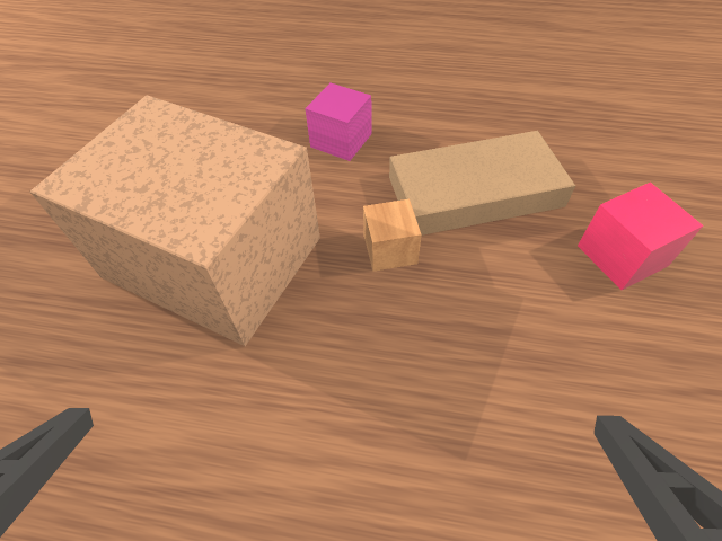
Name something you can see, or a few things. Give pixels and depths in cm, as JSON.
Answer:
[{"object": "box", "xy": [188, 213], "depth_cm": 23.5}, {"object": "block", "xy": [392, 234], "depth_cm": 29.0}]

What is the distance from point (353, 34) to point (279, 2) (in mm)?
105

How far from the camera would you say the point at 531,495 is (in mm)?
233

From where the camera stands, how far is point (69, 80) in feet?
1.451

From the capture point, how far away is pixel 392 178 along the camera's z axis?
0.350 m

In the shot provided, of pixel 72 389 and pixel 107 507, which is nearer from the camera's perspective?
pixel 107 507

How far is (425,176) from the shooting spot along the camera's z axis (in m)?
0.328

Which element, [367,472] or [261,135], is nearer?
[367,472]

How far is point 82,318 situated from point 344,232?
0.173 m

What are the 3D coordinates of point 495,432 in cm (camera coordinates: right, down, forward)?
(7.0, 8.4, 25.1)

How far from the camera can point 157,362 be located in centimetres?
27.8

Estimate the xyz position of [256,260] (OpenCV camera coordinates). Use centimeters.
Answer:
(-5.6, -0.5, 25.7)

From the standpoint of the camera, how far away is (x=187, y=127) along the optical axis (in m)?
0.273

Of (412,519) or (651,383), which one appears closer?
(412,519)

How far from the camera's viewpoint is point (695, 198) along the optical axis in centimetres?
34.0

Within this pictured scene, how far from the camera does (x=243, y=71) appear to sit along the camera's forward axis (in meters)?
0.444

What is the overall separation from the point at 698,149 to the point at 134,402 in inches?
16.98

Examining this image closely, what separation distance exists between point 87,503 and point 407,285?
8.11 inches
